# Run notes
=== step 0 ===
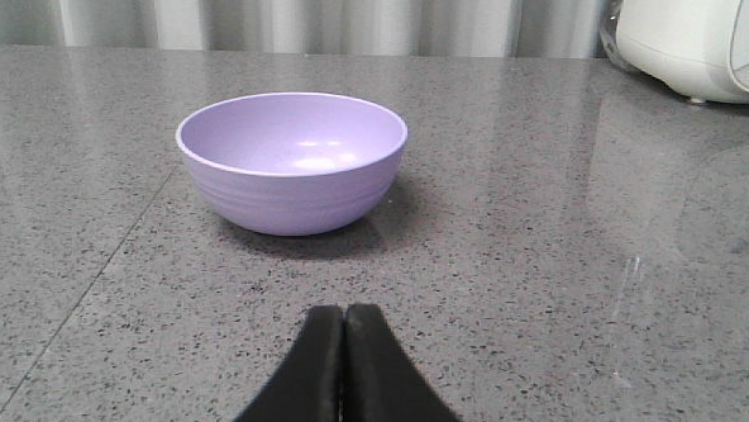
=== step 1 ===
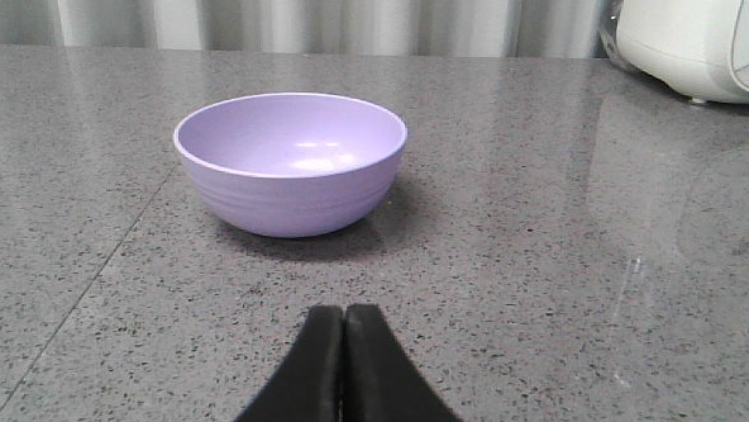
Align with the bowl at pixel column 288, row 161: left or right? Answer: Left.
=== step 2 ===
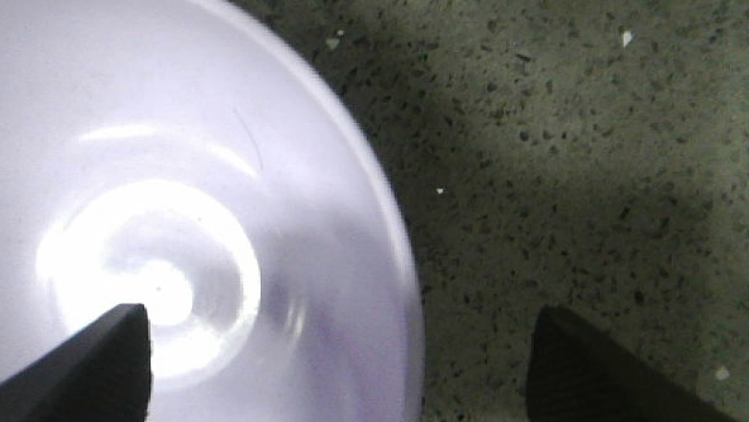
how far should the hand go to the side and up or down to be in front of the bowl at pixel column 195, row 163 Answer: Left: 1.5 inches; up: 0.9 inches.
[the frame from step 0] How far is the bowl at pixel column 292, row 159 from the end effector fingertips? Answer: About 12.3 inches.
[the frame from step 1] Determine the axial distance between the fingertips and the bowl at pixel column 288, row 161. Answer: About 11.9 inches.
